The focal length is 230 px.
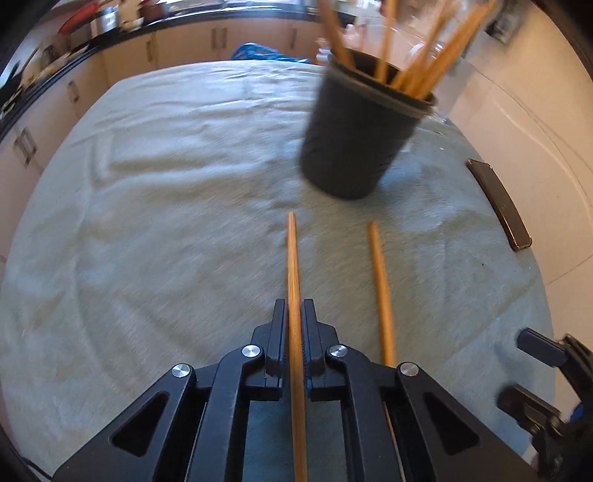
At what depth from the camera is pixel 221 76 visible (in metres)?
0.267

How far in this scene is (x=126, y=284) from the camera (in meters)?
0.117

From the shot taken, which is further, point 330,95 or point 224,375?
point 330,95

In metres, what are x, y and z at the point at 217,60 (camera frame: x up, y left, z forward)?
(1.016, 0.420, 0.873)

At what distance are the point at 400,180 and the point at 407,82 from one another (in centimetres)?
10.5

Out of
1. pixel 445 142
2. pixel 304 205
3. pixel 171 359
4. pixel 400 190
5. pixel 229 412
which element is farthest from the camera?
pixel 445 142

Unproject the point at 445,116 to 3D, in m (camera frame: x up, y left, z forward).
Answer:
(0.255, -0.293, 0.317)

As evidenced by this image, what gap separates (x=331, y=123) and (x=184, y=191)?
117mm

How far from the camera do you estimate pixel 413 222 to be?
0.593 feet

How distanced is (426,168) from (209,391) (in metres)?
0.285

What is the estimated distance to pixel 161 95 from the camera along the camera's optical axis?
227 millimetres

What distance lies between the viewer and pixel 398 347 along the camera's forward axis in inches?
5.03

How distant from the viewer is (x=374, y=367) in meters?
0.072

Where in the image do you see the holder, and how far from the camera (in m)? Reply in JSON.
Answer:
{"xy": [361, 137], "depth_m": 0.123}

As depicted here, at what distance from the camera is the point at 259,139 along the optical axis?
197 millimetres

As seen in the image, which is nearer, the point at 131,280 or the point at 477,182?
the point at 131,280

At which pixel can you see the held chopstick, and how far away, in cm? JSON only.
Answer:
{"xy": [293, 260], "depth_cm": 14.2}

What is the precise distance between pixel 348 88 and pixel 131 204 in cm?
17.2

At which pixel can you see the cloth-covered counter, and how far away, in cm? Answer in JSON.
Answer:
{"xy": [156, 230], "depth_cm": 13.8}

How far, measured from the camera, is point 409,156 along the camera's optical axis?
231 mm
